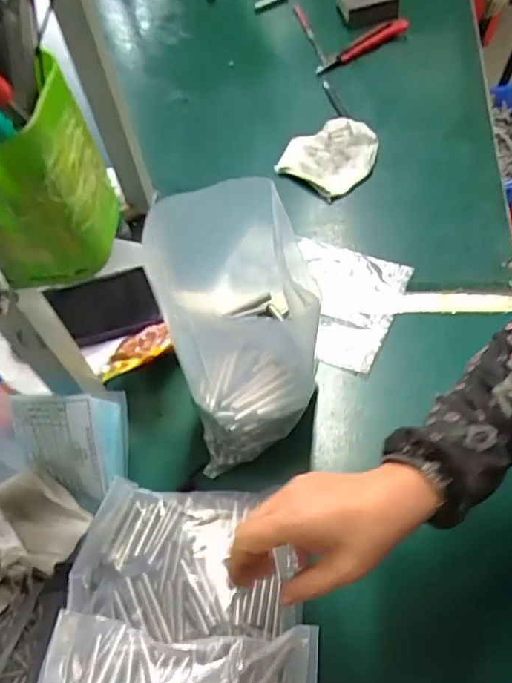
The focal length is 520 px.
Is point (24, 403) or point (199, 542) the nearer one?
point (199, 542)

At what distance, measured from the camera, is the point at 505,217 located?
2.109ft

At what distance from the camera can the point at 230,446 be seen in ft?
1.587

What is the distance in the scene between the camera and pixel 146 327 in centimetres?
58.2

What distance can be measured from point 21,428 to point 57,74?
28.5cm

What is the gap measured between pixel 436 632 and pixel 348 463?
183 mm

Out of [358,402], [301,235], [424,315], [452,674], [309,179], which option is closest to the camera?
[452,674]

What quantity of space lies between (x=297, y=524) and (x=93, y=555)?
0.780 feet

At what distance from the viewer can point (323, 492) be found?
0.307m

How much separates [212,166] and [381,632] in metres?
0.779

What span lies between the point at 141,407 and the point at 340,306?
9.52 inches

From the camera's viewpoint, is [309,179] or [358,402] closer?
[358,402]

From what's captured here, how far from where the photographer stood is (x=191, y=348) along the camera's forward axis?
0.391 meters

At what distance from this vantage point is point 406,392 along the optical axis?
52.0 cm

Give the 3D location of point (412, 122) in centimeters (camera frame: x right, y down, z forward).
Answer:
(21.3, -28.0, 76.2)

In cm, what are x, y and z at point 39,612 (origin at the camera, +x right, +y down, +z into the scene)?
(-19.0, 23.9, 43.2)

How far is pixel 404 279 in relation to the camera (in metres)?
0.601

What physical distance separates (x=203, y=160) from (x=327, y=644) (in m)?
0.771

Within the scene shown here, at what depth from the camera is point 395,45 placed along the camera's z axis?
2.884 feet

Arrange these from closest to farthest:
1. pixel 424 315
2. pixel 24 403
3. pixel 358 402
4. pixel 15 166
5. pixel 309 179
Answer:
1. pixel 15 166
2. pixel 24 403
3. pixel 358 402
4. pixel 424 315
5. pixel 309 179

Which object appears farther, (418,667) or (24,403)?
(24,403)

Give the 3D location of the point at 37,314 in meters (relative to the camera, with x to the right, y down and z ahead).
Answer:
(-0.175, -0.015, 0.452)

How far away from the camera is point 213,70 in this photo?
90.1cm
